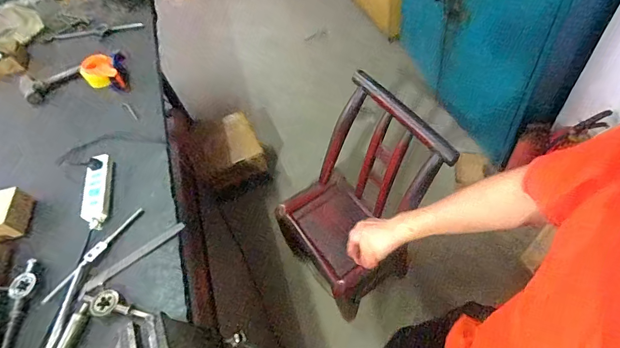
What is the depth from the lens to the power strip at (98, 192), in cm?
100.4
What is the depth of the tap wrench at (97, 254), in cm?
91.4
